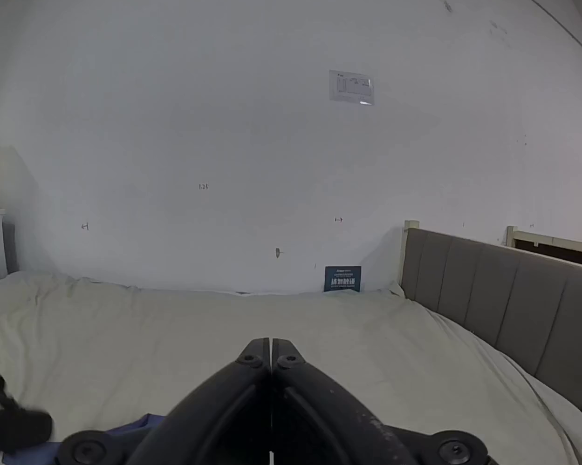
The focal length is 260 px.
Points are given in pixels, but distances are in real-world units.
Euclidean point (380, 200)–point (254, 204): 58.0 cm
front-most of point (345, 371), point (338, 13): point (345, 371)
measured depth of point (380, 200): 119.2 cm
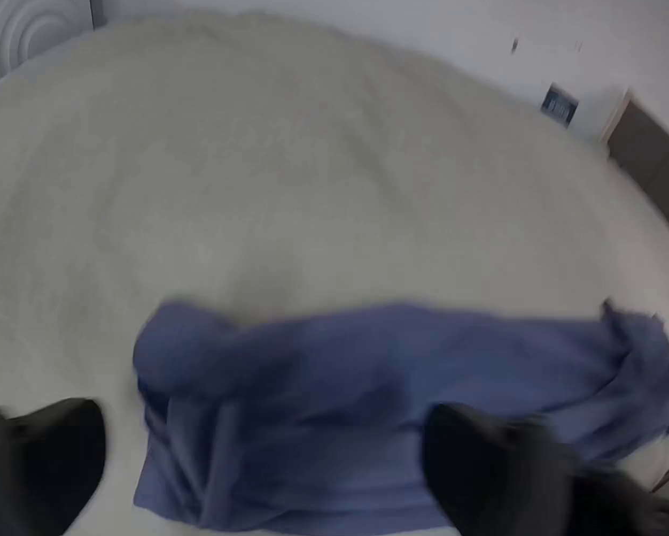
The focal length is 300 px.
Euclidean point (288, 359)–point (40, 41): 115.2 cm
front-most of point (40, 41), point (43, 282): point (43, 282)
measured depth of point (419, 191): 30.6 cm
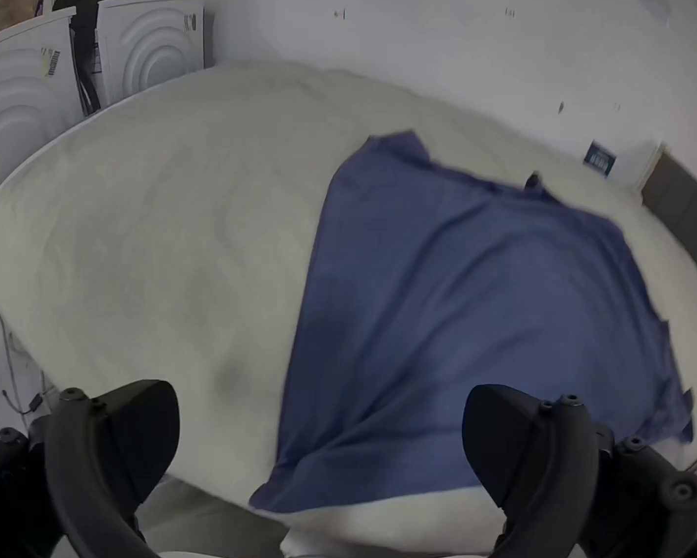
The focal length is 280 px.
Euclidean point (503, 291)–point (547, 252): 13.4 cm
front-most of point (238, 83), point (245, 25): point (238, 83)
measured depth of point (97, 346): 16.2 cm
